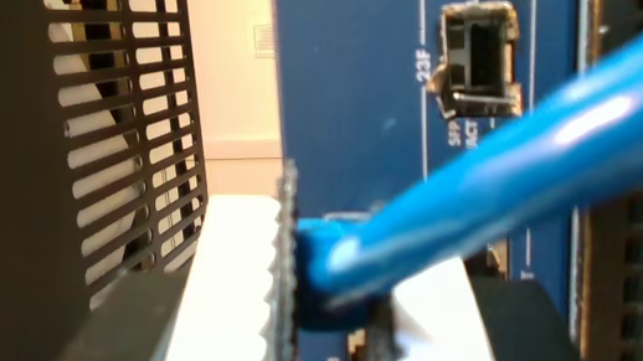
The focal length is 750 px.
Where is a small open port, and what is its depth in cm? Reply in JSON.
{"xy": [479, 55], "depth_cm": 11.0}
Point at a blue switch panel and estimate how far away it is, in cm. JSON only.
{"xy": [356, 73], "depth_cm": 11.3}
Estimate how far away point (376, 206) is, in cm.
11.9
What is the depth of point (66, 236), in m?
0.349
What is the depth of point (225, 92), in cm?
237.2
